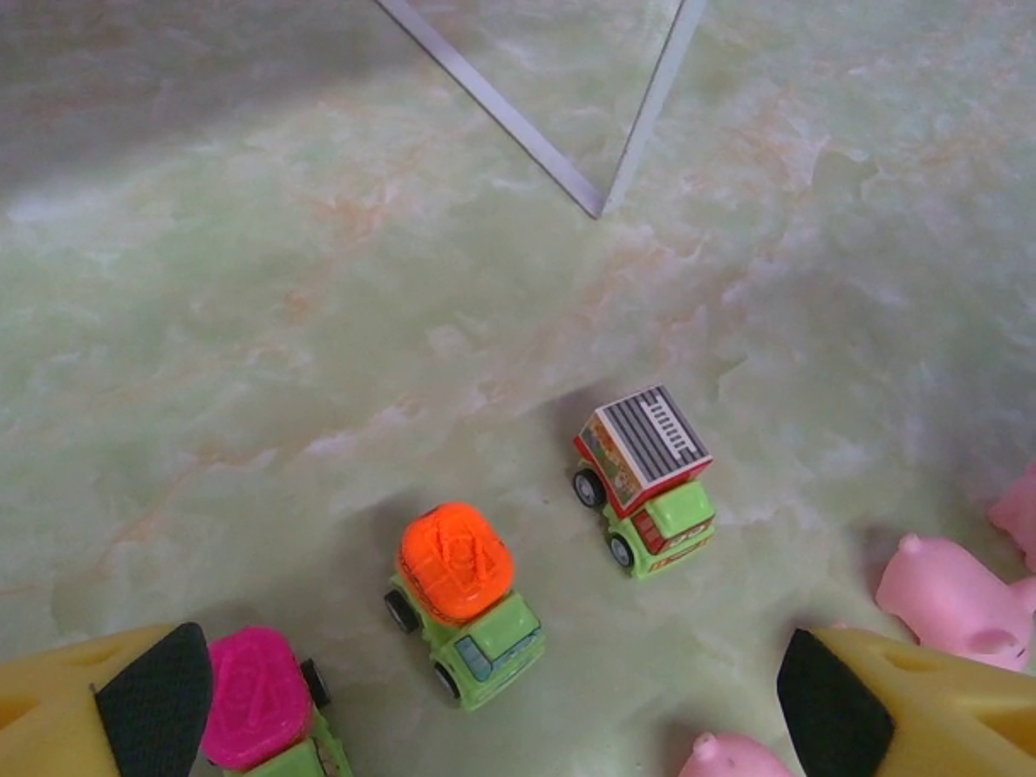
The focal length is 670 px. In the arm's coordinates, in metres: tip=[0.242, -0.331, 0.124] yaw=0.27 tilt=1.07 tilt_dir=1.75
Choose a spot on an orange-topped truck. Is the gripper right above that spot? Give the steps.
Orange-topped truck: at (466, 600)
Going straight down, the gripper lands at: (435, 714)
Gap right in the picture ≈ 0.004 m
Gap up in the picture ≈ 0.023 m
Picture right, in the arm's axes = (cos(yaw), sin(yaw)) = (cos(0.27), sin(0.27)) = (0.964, 0.267)
Picture up, in the arm's axes = (-sin(yaw), cos(yaw)) = (-0.267, 0.964)
Move = gap right × picture right + gap up × picture up = 0.004 × (0.964, 0.267) + 0.023 × (-0.267, 0.964) = (-0.002, 0.023) m
Goal = tip + move = (0.242, -0.331) + (-0.002, 0.023) = (0.240, -0.308) m
Distance to move = √((-0.002)² + 0.023²) = 0.023 m
Lined up (within 0.02 m)? 0.023 ≥ 0.02, so no
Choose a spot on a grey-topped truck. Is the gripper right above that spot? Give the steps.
Grey-topped truck: at (648, 469)
Going straight down, the gripper lands at: (435, 714)
Gap right in the picture ≈ 0.056 m
Gap up in the picture ≈ 0.062 m
Picture right, in the arm's axes = (cos(yaw), sin(yaw)) = (cos(0.27), sin(0.27)) = (0.964, 0.267)
Picture up, in the arm's axes = (-sin(yaw), cos(yaw)) = (-0.267, 0.964)
Move = gap right × picture right + gap up × picture up = 0.056 × (0.964, 0.267) + 0.062 × (-0.267, 0.964) = (0.037, 0.075) m
Goal = tip + move = (0.242, -0.331) + (0.037, 0.075) = (0.279, -0.256) m
Distance to move = √(0.037² + 0.075²) = 0.084 m
Lined up (within 0.02 m)? 0.084 ≥ 0.02, so no
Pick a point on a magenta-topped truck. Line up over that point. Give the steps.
Magenta-topped truck: at (270, 725)
Going straight down, the gripper lands at: (435, 714)
Gap right in the picture ≈ -0.039 m
Gap up in the picture ≈ -0.008 m
Picture right, in the arm's axes = (cos(yaw), sin(yaw)) = (cos(0.27), sin(0.27)) = (0.964, 0.267)
Picture up, in the arm's axes = (-sin(yaw), cos(yaw)) = (-0.267, 0.964)
Move = gap right × picture right + gap up × picture up = -0.039 × (0.964, 0.267) + (-0.008) × (-0.267, 0.964) = (-0.035, -0.018) m
Goal = tip + move = (0.242, -0.331) + (-0.035, -0.018) = (0.207, -0.349) m
Distance to move = √((-0.035)² + (-0.018)²) = 0.039 m
Already lined up (within 0.02 m)? 0.039 ≥ 0.02, so no
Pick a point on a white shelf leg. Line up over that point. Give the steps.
White shelf leg: at (639, 140)
Going straight down, the gripper lands at: (435, 714)
Gap right in the picture ≈ 0.064 m
Gap up in the picture ≈ 0.199 m
Picture right, in the arm's axes = (cos(yaw), sin(yaw)) = (cos(0.27), sin(0.27)) = (0.964, 0.267)
Picture up, in the arm's axes = (-sin(yaw), cos(yaw)) = (-0.267, 0.964)
Move = gap right × picture right + gap up × picture up = 0.064 × (0.964, 0.267) + 0.199 × (-0.267, 0.964) = (0.009, 0.209) m
Goal = tip + move = (0.242, -0.331) + (0.009, 0.209) = (0.251, -0.122) m
Distance to move = √(0.009² + 0.209²) = 0.209 m
Already lined up (within 0.02 m)? 0.209 ≥ 0.02, so no
